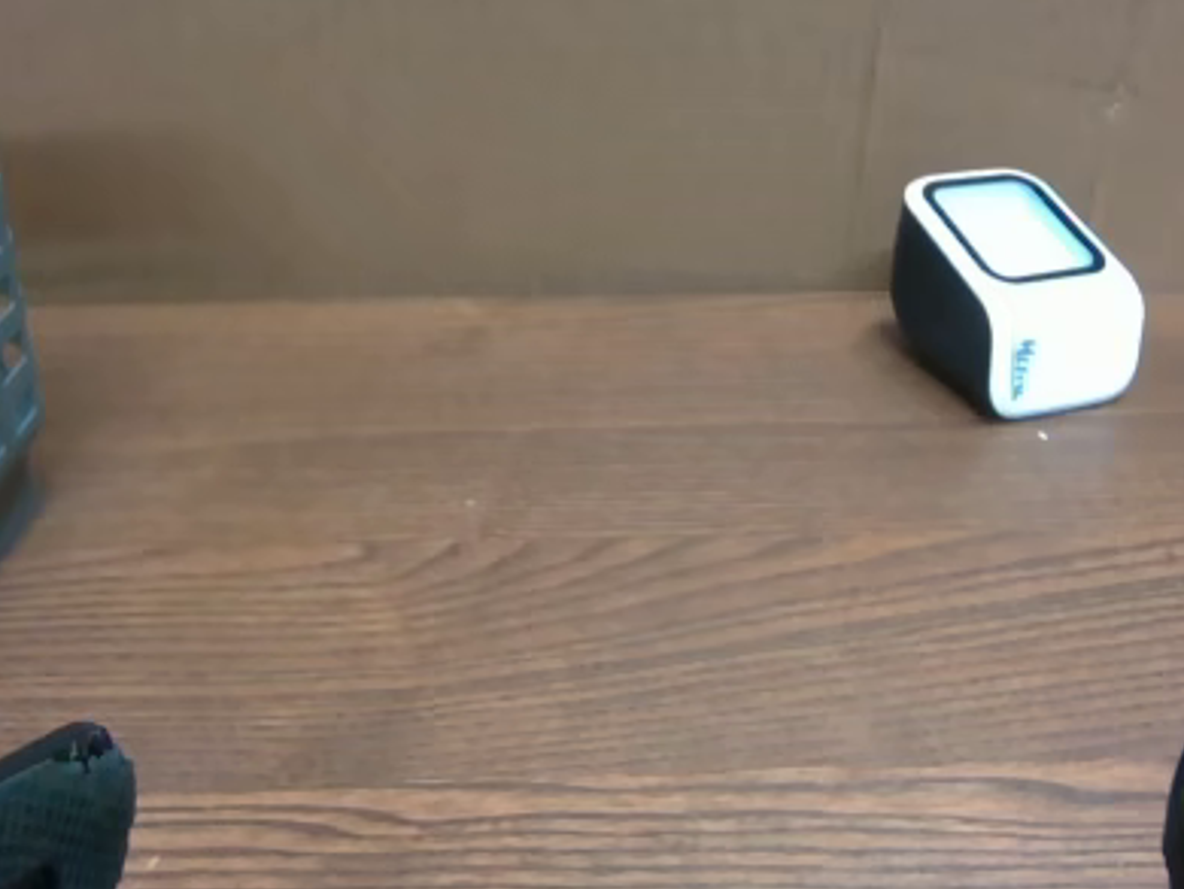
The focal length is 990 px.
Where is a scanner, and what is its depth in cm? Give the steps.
Position in the image: (1021, 289)
Edges: (891, 295), (1143, 295)
Apparent span = 1143 - 891 = 252 px
Physical span ≈ 12.5 cm
Depth = focal length × physical span / apparent span = 990 × 12.5 / 252 = 49.1 cm
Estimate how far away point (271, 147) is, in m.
0.59
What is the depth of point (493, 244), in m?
0.62
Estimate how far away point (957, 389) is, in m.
0.52
